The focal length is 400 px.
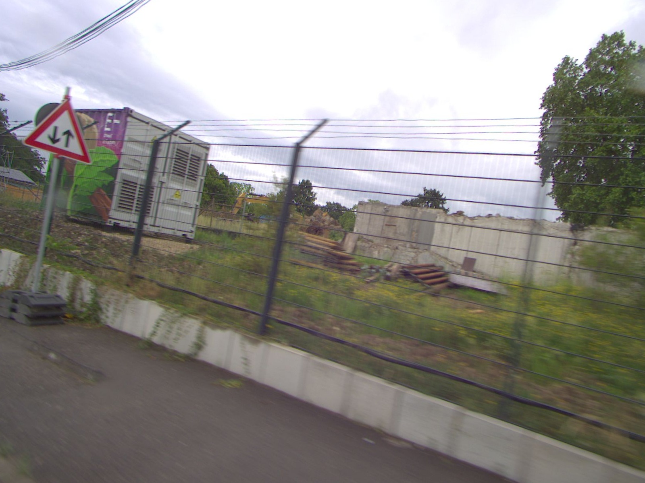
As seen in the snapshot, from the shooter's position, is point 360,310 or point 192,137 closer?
point 360,310

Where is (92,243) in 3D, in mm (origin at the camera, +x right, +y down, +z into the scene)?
(-4488, 51, 8093)

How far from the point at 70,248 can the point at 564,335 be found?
8464 millimetres

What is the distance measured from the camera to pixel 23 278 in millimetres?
6762

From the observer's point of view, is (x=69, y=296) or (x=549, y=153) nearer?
(x=549, y=153)

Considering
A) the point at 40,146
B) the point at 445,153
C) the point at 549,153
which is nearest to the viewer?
the point at 549,153

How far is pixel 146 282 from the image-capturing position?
5.55m

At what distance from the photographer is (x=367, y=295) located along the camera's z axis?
6.12 m

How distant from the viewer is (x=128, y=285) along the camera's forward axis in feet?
18.6

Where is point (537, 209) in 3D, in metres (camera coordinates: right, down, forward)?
(1.66, -0.24, 2.98)

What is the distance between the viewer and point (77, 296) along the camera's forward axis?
6031 millimetres

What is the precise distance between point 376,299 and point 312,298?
1024mm

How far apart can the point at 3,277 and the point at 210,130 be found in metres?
4.92

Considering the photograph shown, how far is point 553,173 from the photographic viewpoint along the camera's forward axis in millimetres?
2957

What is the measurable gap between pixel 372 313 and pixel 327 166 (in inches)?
87.5

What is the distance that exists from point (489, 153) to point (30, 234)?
911 centimetres

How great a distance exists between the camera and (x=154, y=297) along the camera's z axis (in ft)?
17.3

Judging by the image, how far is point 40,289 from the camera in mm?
6342

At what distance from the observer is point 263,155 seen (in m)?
4.69

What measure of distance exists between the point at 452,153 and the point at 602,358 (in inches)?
108

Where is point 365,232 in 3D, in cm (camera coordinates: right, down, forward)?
(249, -51, 2237)

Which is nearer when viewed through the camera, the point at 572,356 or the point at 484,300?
the point at 572,356

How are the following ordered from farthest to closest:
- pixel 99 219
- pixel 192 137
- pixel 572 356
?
pixel 192 137, pixel 99 219, pixel 572 356
